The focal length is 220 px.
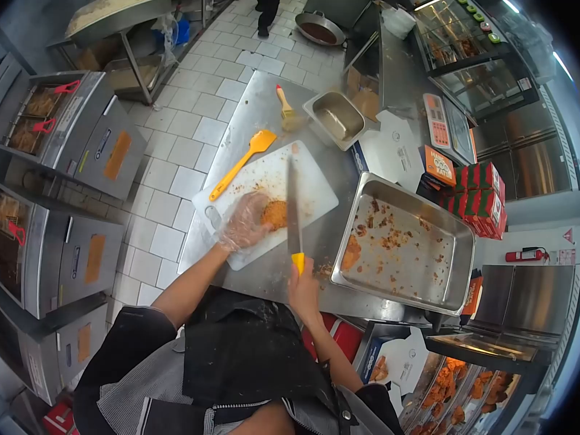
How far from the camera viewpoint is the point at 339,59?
1636 mm

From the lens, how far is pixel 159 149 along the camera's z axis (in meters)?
1.199

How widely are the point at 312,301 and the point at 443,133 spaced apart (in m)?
0.900

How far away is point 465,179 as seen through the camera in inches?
25.80

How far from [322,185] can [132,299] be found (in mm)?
1270

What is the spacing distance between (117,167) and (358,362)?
1330 mm

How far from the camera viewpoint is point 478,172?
1.966 feet

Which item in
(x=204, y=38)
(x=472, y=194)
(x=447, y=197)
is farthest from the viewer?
(x=204, y=38)

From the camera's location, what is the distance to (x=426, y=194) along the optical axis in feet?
2.797

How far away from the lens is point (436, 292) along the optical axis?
0.643 m

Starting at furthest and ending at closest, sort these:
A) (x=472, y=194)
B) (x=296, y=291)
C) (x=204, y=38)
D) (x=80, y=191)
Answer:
(x=204, y=38)
(x=80, y=191)
(x=472, y=194)
(x=296, y=291)

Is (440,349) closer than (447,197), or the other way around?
(440,349)

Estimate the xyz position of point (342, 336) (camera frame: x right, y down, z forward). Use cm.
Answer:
(25.9, 55.0, 92.1)

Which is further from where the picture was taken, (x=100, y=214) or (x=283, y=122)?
(x=100, y=214)

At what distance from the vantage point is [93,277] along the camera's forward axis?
69.1cm

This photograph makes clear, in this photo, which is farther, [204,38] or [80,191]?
[204,38]

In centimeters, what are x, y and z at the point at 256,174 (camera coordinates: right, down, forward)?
(-9.0, -11.8, 59.6)

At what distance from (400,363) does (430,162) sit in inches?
27.77

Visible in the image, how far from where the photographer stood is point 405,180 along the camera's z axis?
0.640 m

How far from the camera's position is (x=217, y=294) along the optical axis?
534 mm

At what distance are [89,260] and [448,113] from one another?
1742 mm

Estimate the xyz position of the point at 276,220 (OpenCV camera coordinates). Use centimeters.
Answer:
(-3.4, 0.8, 57.5)

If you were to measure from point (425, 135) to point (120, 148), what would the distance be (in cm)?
139.5
